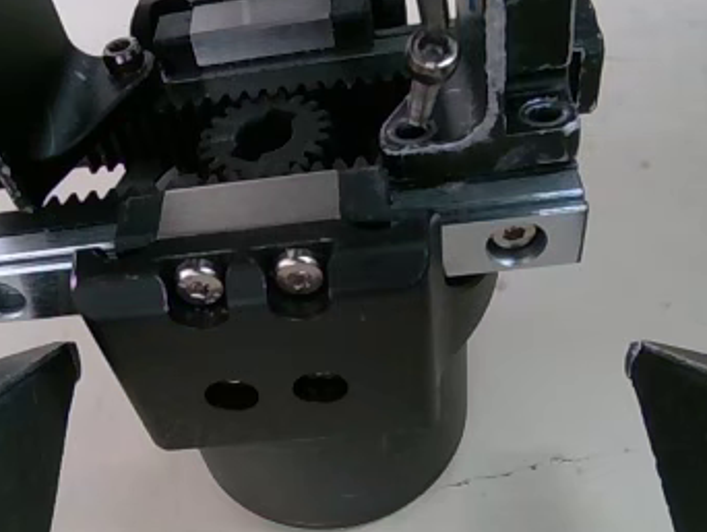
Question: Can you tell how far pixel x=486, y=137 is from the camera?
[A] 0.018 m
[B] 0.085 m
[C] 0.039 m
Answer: [B]

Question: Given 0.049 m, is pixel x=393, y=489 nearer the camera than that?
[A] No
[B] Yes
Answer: [A]

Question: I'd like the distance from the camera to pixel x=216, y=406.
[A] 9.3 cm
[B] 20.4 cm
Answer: [A]

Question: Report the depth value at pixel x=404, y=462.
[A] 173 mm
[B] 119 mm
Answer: [B]

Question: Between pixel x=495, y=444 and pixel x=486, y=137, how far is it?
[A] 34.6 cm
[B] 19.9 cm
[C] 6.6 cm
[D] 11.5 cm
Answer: [C]

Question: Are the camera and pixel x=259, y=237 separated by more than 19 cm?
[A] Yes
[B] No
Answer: [B]

